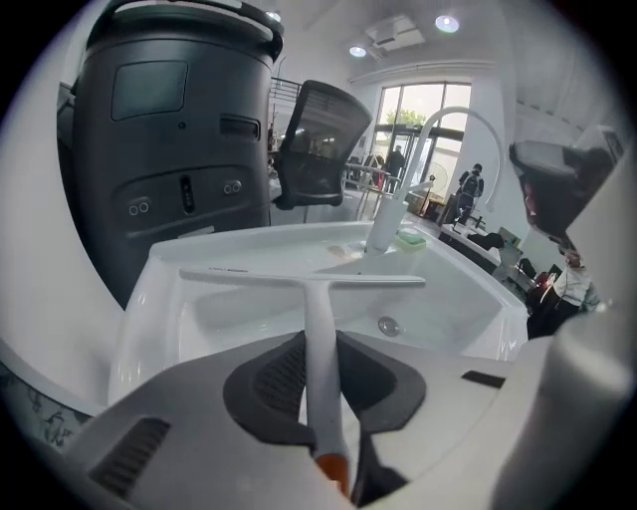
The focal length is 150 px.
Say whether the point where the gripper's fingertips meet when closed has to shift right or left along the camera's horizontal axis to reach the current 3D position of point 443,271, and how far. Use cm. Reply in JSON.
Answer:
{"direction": "right", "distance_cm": 34.7}

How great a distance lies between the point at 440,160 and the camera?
3.18m

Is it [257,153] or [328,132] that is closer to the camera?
[257,153]

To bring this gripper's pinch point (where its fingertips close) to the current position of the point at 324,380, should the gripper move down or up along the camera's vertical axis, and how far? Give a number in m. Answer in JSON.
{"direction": "down", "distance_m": 0.028}

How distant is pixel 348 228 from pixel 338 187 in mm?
715

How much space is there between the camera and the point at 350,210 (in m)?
2.72

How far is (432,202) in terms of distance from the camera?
3.42 metres

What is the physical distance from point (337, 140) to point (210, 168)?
0.69 metres

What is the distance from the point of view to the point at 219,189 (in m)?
0.33

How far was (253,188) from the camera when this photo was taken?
0.42m

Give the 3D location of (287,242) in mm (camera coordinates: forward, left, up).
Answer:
(265, 54, 24)

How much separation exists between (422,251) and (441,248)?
0.08 metres

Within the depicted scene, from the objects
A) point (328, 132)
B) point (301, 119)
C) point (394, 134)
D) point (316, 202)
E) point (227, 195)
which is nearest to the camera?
point (227, 195)

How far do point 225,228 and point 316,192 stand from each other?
0.58 meters

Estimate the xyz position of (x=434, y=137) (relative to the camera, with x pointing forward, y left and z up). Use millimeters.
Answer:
(3047, -3438, 3475)

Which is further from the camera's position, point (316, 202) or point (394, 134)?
point (394, 134)

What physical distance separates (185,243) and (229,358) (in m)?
0.22

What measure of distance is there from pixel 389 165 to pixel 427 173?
1301 millimetres

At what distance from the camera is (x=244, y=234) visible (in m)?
0.24

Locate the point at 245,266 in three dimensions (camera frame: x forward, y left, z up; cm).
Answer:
(20.9, 10.6, -1.5)

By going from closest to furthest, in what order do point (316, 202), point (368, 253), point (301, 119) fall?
point (368, 253)
point (301, 119)
point (316, 202)

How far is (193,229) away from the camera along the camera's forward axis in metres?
0.32

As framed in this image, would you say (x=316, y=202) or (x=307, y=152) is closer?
(x=307, y=152)

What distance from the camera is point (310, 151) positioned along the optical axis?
0.68m

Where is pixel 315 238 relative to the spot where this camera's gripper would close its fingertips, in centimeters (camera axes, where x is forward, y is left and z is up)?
(18.2, 1.2, 8.8)

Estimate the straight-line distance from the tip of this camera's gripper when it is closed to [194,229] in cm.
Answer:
40.4

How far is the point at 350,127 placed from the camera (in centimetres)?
65.0
